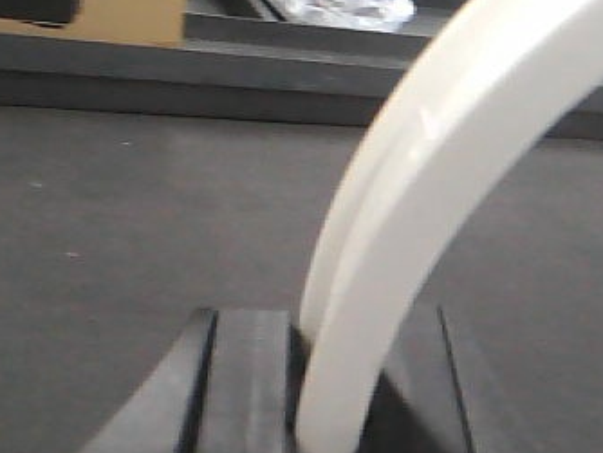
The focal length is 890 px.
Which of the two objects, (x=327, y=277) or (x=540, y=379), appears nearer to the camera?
(x=327, y=277)

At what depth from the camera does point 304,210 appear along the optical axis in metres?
0.825

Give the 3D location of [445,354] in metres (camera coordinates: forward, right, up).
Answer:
(0.103, 0.016, -0.014)

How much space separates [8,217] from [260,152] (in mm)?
284

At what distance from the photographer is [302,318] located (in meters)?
0.108

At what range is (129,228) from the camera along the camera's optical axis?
2.409ft

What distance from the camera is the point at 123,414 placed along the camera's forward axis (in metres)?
0.093

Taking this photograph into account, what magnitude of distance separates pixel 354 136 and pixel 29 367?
0.519 metres

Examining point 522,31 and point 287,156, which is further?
point 287,156

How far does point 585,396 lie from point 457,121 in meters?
0.619

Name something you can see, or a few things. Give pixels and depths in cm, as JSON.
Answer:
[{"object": "PVC pipe", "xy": [457, 98], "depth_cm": 8.6}]

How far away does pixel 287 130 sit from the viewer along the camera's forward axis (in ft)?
3.207

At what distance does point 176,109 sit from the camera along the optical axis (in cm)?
95.1

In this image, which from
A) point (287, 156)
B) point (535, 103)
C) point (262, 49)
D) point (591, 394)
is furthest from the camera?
point (262, 49)

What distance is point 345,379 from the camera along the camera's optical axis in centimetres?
9.4

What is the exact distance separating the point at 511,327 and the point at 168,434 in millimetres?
659

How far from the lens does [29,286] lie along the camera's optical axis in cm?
64.2

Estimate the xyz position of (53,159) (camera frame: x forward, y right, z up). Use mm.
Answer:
(813, -226, 61)
